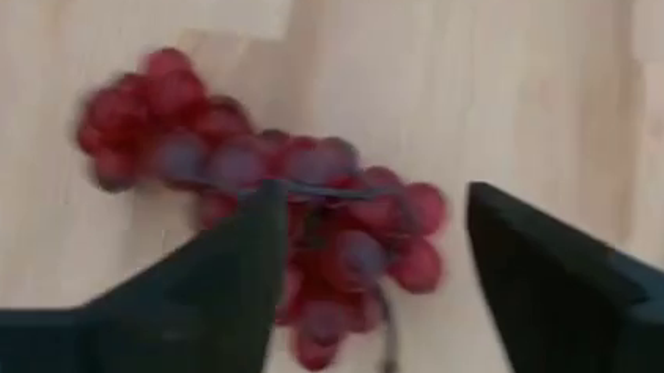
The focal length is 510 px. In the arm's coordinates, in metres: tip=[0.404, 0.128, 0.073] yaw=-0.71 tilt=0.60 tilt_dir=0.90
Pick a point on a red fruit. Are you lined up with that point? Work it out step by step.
Red fruit: pixel (417, 266)
Spot straight below the gripper: (375, 211)
Gap right in the image ≈ 0.012 m
Gap up in the image ≈ -0.016 m
Image right, in the arm's axes = (cos(yaw), sin(yaw)) = (cos(-0.71), sin(-0.71)) = (0.758, -0.652)
Image up, in the arm's axes = (-sin(yaw), cos(yaw)) = (0.652, 0.758)
Move = gap right * image right + gap up * image up = 0.012 * (0.758, -0.652) + (-0.016) * (0.652, 0.758) = (-0.001, -0.020) m
Target = tip + move = (0.404, 0.128) + (-0.001, -0.020) = (0.403, 0.108) m
Length of the move = sqrt((-0.001)^2 + (-0.020)^2) = 0.02002 m
Lined up (within 0.02 m)? 0.02002 >= 0.02, so no
